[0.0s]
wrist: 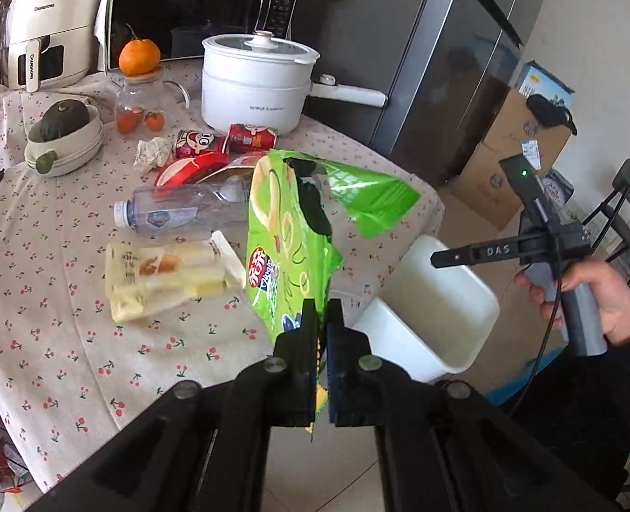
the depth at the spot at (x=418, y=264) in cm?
About 56.7 cm.
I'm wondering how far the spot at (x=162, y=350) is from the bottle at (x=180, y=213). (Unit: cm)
About 16.0 cm.
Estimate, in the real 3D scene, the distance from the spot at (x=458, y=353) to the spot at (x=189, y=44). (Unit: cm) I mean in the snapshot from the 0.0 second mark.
About 82.3 cm.
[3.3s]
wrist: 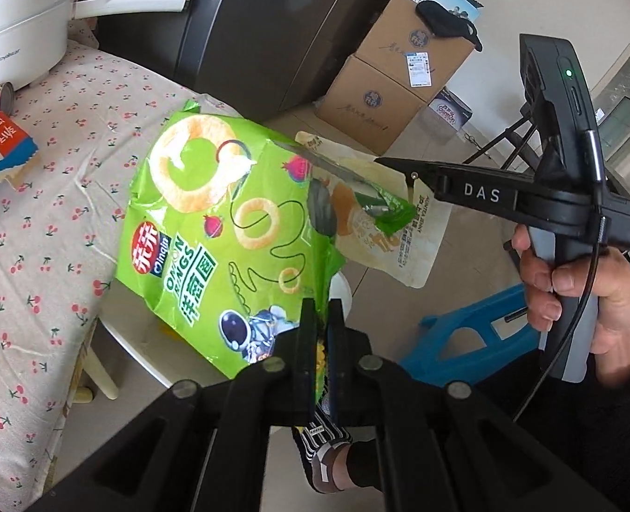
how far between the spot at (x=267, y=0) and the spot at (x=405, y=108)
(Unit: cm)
About 67.9 cm.
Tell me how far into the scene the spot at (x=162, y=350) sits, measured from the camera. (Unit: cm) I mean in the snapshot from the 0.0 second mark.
About 23.2 cm.
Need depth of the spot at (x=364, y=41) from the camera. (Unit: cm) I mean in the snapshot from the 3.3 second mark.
About 75.2 cm.
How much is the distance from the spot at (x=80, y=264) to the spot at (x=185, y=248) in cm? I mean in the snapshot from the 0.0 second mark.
About 14.0 cm.
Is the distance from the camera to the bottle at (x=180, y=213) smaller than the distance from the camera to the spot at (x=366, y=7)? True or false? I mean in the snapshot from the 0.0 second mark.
True.
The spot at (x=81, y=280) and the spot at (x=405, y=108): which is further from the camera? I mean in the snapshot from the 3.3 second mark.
The spot at (x=405, y=108).
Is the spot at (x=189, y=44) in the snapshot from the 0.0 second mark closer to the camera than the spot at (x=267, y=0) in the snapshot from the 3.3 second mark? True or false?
False.
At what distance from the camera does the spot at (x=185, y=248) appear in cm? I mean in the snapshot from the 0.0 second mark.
About 31.0 cm.
